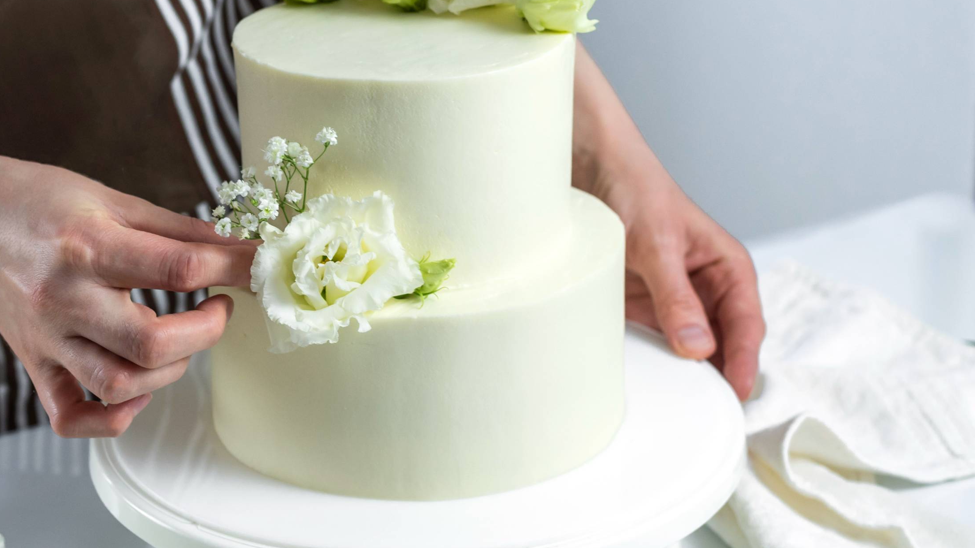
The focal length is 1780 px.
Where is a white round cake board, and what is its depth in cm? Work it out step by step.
Pixel: (433, 534)
Opposite edges: (119, 515), (739, 473)
Apparent size = sqrt((739 - 119)^2 + (515 - 473)^2) = 621 px
Physical size: about 26.7 cm
Depth = focal length * physical size / apparent size = 1780 * 26.7 / 621 = 76.5 cm
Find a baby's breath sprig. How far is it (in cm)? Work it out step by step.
Pixel: (264, 199)
Opposite edges: (217, 233), (334, 131)
Apparent size = sqrt((334 - 217)^2 + (233 - 131)^2) = 155 px
Physical size: about 6.3 cm
Depth = focal length * physical size / apparent size = 1780 * 6.3 / 155 = 72.3 cm
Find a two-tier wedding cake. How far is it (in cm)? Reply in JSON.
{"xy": [382, 232], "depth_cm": 73.0}
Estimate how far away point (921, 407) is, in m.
0.949
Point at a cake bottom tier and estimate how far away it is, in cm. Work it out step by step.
Pixel: (442, 382)
Opposite edges: (223, 438), (621, 332)
Apparent size = sqrt((621 - 223)^2 + (438 - 332)^2) = 412 px
Physical size: about 18.0 cm
Depth = focal length * physical size / apparent size = 1780 * 18.0 / 412 = 77.8 cm
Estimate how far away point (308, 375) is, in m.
0.775
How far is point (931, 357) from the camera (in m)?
0.998
